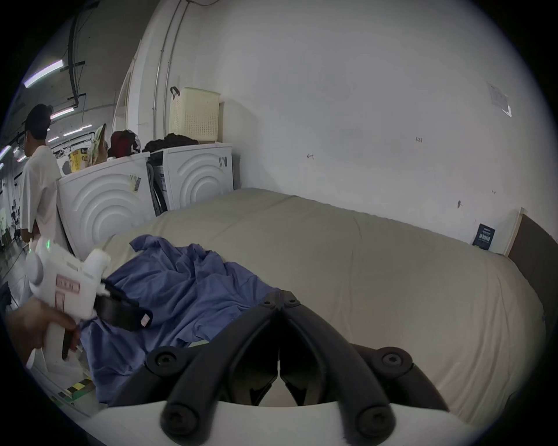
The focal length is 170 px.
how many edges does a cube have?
12 edges
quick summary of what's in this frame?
A wrist-camera view of a bed with a beige sheet and a crumpled blue cloth on it, with white front-loading machines, a person and a hand holding a white gripper device on the left.
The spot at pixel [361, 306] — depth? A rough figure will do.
The depth is 12 inches.
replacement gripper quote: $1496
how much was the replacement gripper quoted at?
The replacement gripper was quoted at $1496.
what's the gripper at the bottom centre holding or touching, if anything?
Nothing that I can see
